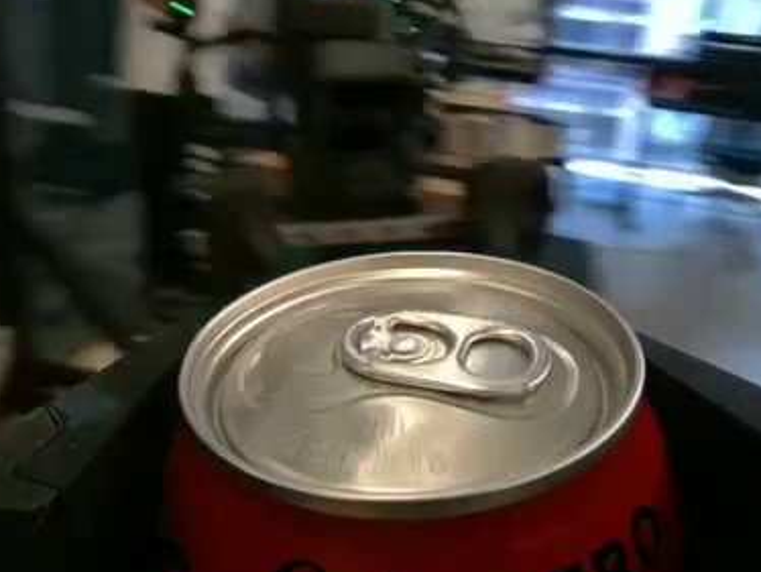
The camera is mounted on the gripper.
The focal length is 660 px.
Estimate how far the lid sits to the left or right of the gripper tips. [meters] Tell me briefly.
Approximately 0.004 metres to the left.
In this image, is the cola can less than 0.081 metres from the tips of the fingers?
yes
